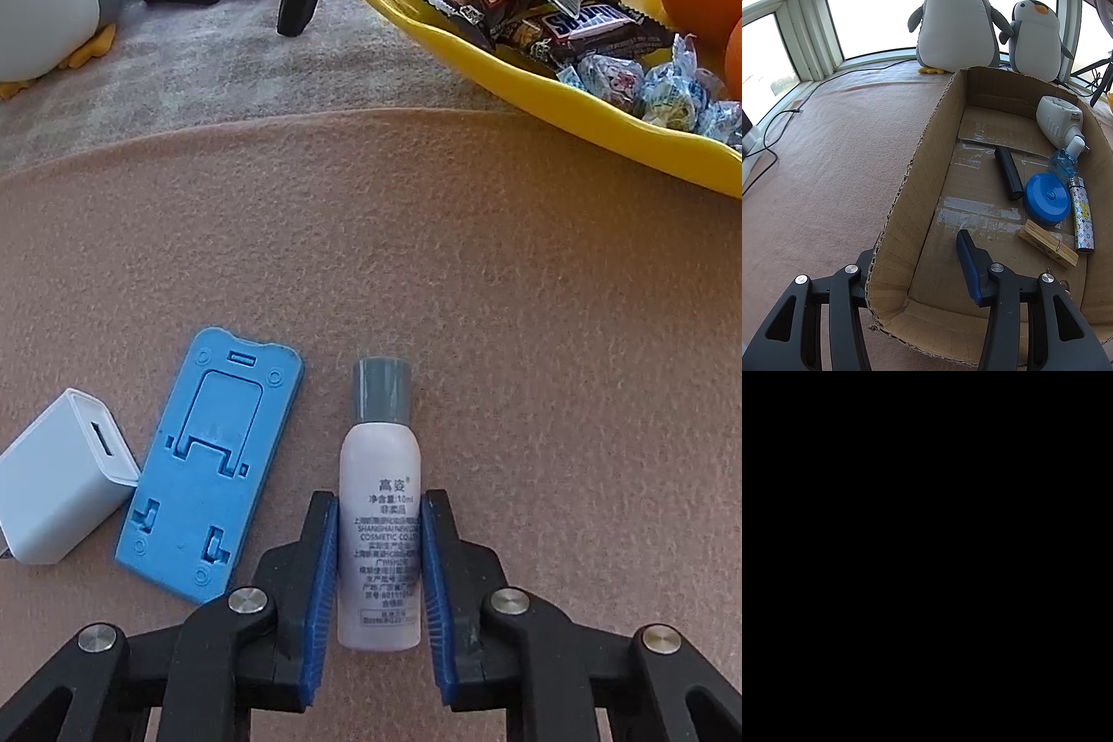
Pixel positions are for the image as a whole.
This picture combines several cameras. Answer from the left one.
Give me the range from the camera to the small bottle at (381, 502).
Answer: 109 millimeters
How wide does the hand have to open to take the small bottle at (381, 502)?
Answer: 18 millimeters
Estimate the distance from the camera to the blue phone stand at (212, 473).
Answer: 130 millimeters
